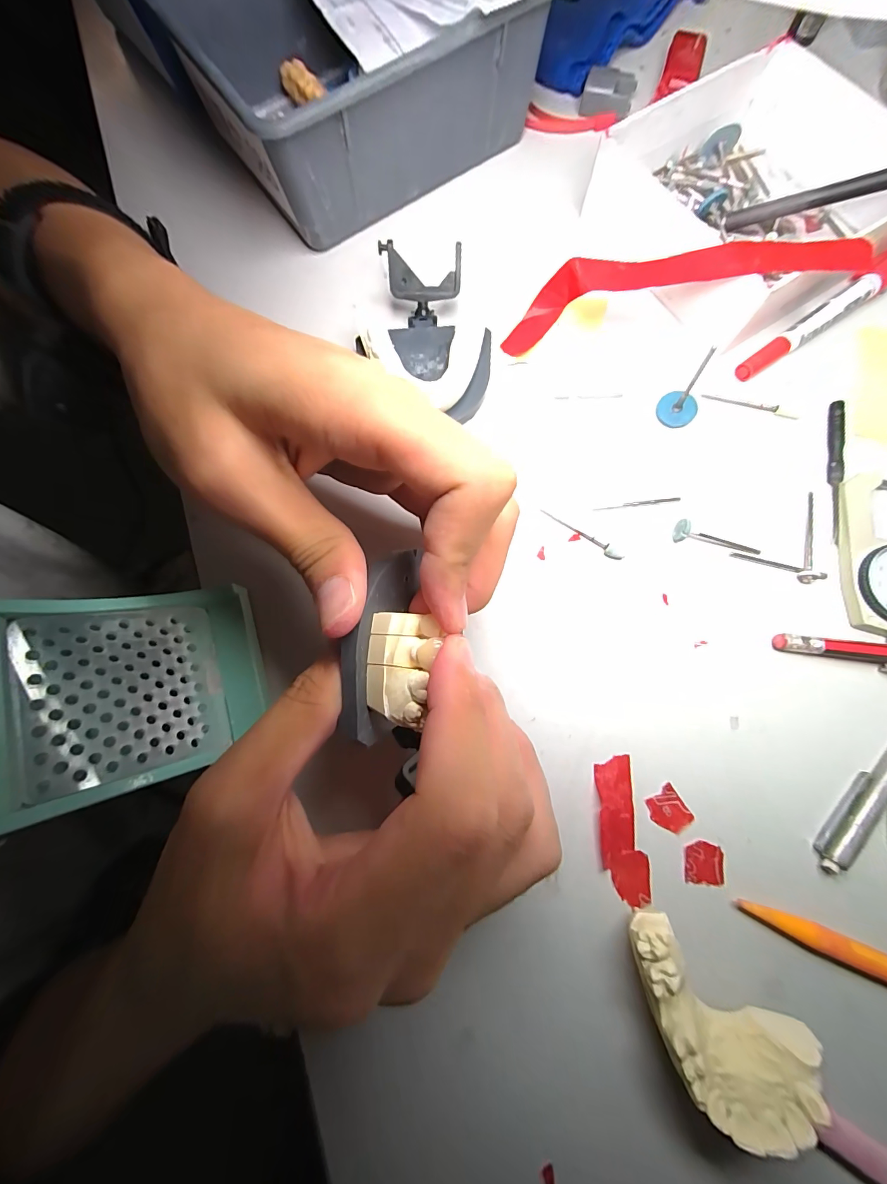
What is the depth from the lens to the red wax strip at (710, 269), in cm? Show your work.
Opposite edges: (500, 344), (875, 253)
Actual size across the line of sight ~ 19.2 cm
Size in the image = sqrt((875 - 500)**2 + (344 - 253)**2) = 386 px
Focal length ~ 410 px
Distance from the camera = focal length * actual size / size in the image = 410 * 19.2 / 386 = 20.4 cm
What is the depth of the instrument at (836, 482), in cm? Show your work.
Opposite edges: (837, 400), (837, 546)
Actual size across the line of sight ~ 7.2 cm
Size in the image = 546 - 400 = 146 px
Distance from the camera = focal length * actual size / size in the image = 410 * 7.2 / 146 = 20.2 cm
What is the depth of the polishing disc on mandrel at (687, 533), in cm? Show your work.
Opposite edges: (672, 536), (760, 551)
Actual size across the line of sight ~ 4.3 cm
Size in the image = sqrt((760 - 672)**2 + (551 - 536)**2) = 89 px
Distance from the camera = focal length * actual size / size in the image = 410 * 4.3 / 89 = 19.8 cm
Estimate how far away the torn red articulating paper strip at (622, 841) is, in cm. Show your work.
Opposite edges: (606, 761), (634, 909)
Actual size across the line of sight ~ 6.3 cm
Size in the image = sqrt((634 - 606)**2 + (909 - 761)**2) = 151 px
Distance from the camera = focal length * actual size / size in the image = 410 * 6.3 / 151 = 17.1 cm
